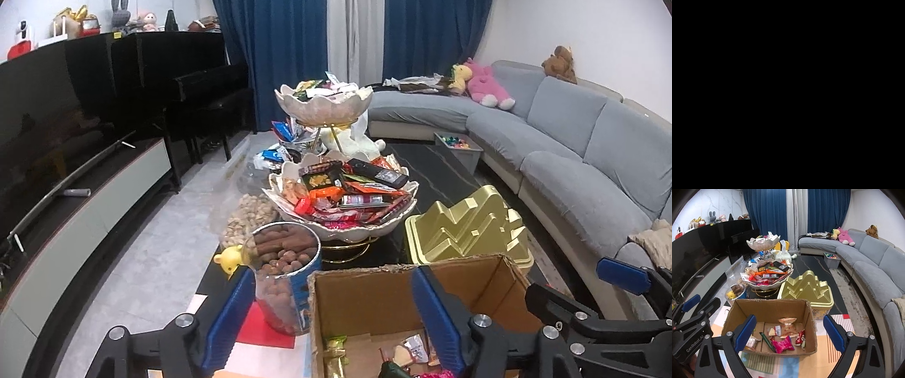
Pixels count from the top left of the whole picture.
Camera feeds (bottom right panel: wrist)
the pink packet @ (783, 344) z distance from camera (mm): 255
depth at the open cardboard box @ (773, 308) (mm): 275
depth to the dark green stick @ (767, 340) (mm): 253
